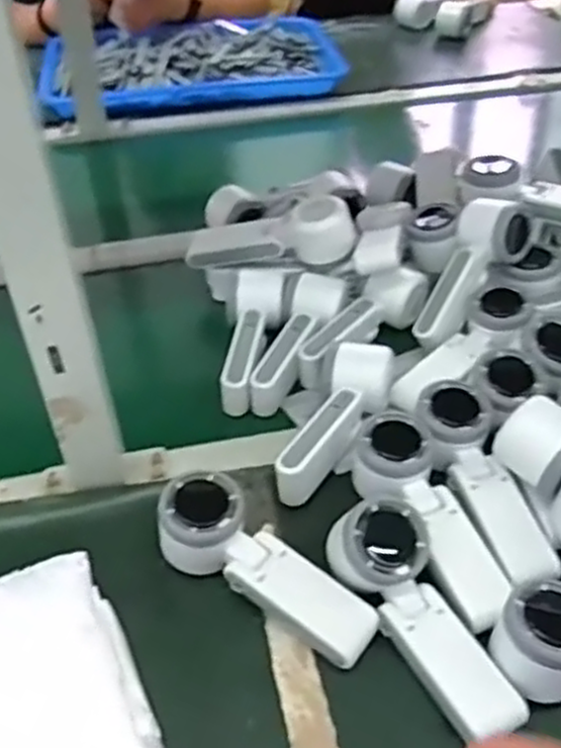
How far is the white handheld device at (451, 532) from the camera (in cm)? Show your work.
Edges: (367, 419), (484, 630)
Real span ≈ 17.1 cm
Span in pixels = √((484 - 367)² + (630 - 419)²) = 241 px
Focal length ≈ 770 px
Distance = focal length · real span / span in pixels = 770 · 17.1 / 241 = 54.6 cm
